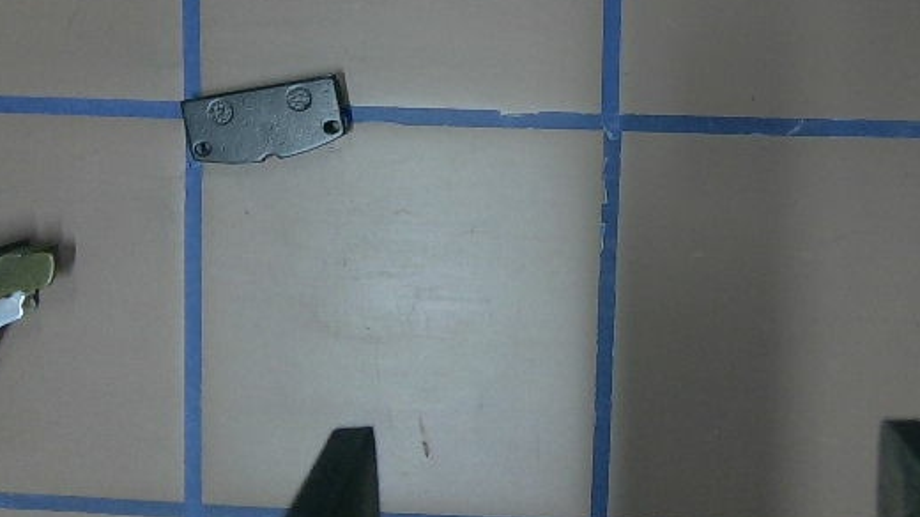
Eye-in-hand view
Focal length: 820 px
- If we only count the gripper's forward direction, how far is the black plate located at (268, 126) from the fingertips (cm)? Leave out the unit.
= 30.3
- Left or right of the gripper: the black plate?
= left
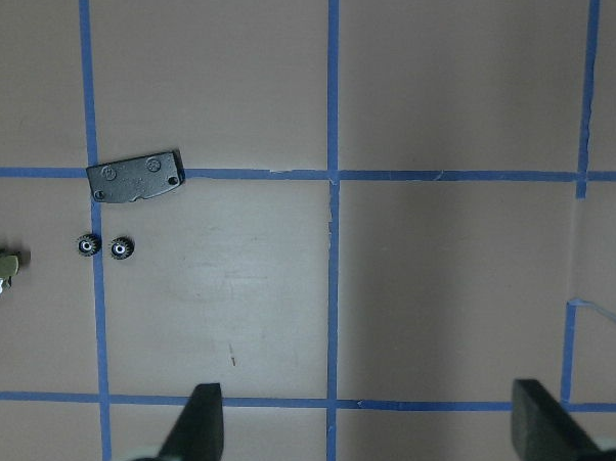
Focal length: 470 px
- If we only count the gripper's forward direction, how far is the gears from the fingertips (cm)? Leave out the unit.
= 31.6
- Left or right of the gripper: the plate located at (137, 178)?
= left
